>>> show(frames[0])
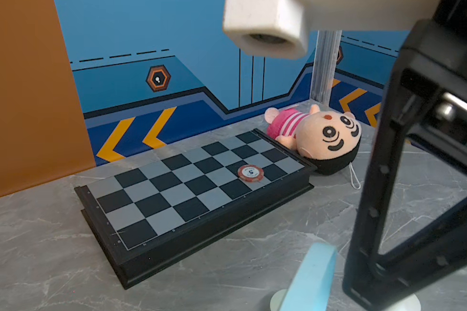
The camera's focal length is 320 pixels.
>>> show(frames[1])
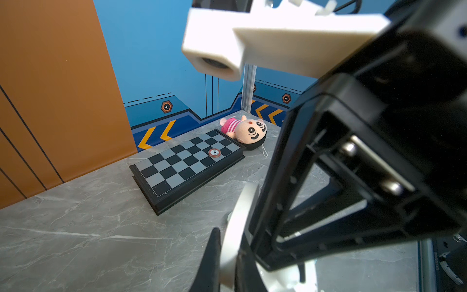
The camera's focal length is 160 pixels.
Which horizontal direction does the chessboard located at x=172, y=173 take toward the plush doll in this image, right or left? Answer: right
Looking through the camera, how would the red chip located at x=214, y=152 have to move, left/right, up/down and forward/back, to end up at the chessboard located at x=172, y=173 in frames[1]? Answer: 106 mm left, then 48 mm down, then 80 mm back
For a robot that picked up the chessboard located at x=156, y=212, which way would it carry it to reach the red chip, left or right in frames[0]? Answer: right
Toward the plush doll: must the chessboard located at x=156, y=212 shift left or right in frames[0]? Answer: right
